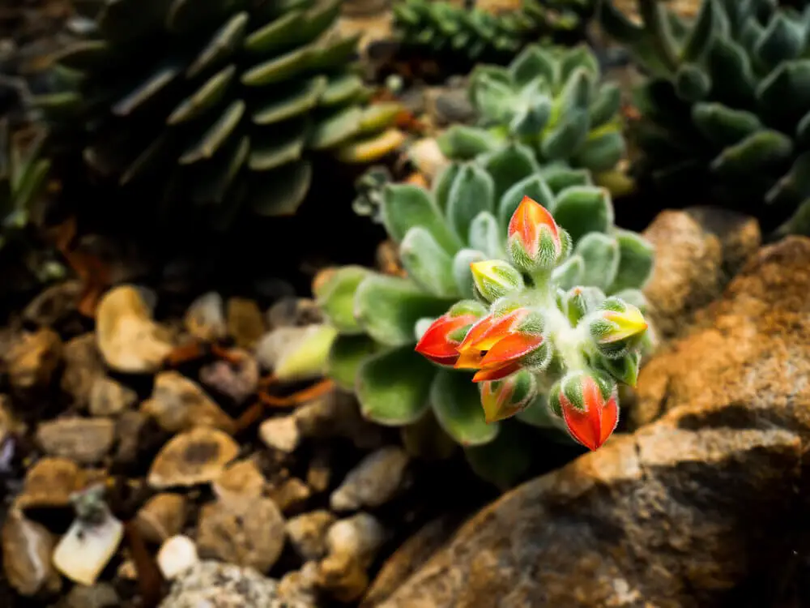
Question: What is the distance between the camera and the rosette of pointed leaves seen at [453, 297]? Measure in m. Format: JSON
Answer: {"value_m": 0.303}

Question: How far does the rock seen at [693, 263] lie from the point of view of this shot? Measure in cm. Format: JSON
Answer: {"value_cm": 32.7}

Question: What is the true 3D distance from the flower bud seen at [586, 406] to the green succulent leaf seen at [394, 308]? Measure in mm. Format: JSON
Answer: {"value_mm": 85}

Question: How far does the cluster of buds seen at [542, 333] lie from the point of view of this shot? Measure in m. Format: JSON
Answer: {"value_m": 0.241}

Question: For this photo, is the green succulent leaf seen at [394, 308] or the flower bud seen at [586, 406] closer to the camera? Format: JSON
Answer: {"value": "flower bud"}

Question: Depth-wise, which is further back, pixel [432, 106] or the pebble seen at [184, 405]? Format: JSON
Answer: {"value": "pixel [432, 106]"}

